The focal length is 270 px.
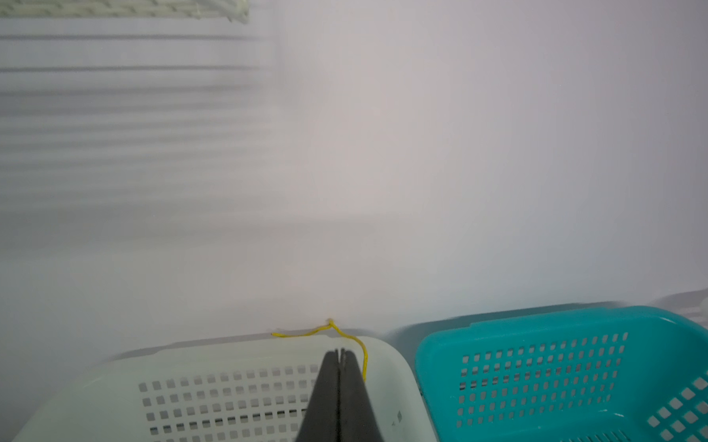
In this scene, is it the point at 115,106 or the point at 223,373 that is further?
the point at 223,373

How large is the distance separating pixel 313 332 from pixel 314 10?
0.227 m

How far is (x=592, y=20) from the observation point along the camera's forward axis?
0.566ft

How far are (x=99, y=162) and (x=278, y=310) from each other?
158 millimetres

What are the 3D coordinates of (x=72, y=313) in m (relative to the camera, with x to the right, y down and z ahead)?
(-0.225, 0.069, 0.202)

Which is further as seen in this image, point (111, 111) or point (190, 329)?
point (190, 329)

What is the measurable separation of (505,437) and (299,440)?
293 mm

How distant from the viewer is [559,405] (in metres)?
0.272

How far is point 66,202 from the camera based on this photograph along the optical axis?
0.167 m

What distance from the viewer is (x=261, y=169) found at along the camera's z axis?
178 millimetres

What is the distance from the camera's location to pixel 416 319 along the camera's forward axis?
25.9 centimetres

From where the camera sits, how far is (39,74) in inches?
5.31

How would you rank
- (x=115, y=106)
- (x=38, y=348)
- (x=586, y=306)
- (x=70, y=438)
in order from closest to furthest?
(x=115, y=106) → (x=70, y=438) → (x=38, y=348) → (x=586, y=306)

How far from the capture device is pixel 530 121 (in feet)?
0.640

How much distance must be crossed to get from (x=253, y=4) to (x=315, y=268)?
0.167 m

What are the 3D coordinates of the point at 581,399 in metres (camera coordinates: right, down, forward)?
(0.222, 0.163, 0.275)

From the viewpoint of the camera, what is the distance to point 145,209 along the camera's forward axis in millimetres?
178

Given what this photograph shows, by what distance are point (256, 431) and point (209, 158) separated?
220 mm

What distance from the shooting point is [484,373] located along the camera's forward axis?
246mm

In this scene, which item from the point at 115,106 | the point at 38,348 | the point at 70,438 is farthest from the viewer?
the point at 38,348

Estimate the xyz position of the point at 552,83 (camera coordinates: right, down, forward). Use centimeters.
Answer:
(13.4, -8.7, 18.6)

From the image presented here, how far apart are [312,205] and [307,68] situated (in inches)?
3.29

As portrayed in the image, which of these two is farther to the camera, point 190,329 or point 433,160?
point 190,329
